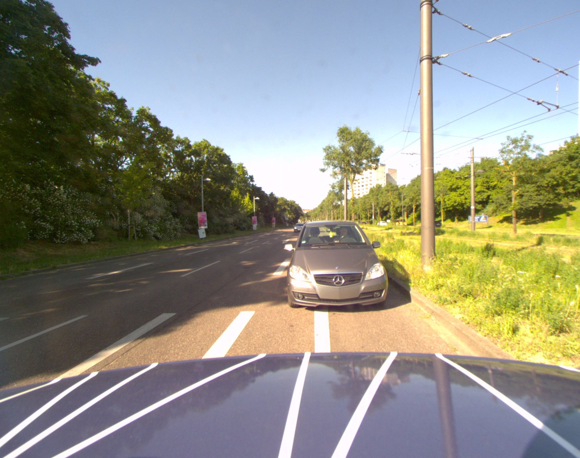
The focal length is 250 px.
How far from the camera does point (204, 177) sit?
28930mm

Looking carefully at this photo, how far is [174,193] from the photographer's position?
28214 millimetres

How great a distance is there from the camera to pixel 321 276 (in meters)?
4.25

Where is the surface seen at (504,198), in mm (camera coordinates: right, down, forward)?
(30386, -4280, 33811)

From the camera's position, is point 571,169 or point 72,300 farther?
point 571,169

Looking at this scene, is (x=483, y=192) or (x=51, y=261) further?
(x=483, y=192)

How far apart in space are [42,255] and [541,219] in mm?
49764

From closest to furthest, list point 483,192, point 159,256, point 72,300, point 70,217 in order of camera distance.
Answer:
point 72,300
point 159,256
point 70,217
point 483,192

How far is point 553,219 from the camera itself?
103 feet

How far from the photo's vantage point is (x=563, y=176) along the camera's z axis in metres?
28.2

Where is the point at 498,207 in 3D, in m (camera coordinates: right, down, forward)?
(31.61, -3.19, 36.23)

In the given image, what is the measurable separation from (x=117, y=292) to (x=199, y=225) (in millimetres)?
19122

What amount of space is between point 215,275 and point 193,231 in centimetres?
2208

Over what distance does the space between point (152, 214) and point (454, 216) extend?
2163 inches

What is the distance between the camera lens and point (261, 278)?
8.03 m

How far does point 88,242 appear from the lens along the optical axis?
55.9ft

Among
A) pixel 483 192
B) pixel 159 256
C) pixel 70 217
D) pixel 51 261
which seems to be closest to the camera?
pixel 51 261

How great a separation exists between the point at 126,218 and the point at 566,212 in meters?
51.7

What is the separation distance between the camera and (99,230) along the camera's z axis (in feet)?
58.1

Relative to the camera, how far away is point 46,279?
965 centimetres

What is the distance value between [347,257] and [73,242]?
17.5m

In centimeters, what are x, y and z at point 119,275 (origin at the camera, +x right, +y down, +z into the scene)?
(-601, 165, 959)

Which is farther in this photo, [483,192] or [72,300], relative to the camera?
[483,192]
